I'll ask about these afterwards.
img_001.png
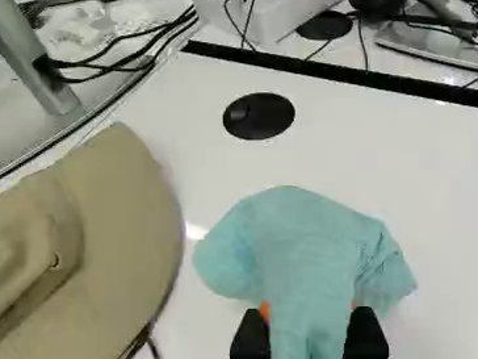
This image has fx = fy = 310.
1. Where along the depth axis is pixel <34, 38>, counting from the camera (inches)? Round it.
Approximately 19 inches
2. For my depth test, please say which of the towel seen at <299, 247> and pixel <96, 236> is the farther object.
Pixel <96, 236>
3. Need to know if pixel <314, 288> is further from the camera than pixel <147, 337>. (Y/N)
N
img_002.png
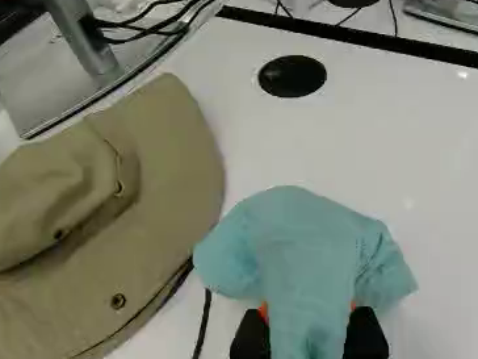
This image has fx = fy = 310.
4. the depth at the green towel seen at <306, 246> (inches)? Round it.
Approximately 6 inches
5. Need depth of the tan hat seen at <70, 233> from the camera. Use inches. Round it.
Approximately 11 inches
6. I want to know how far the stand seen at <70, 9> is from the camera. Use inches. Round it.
Approximately 20 inches
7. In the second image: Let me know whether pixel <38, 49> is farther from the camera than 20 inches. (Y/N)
Y
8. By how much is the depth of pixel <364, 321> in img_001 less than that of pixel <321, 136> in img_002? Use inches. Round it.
9 inches
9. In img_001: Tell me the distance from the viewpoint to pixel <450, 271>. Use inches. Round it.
Approximately 9 inches
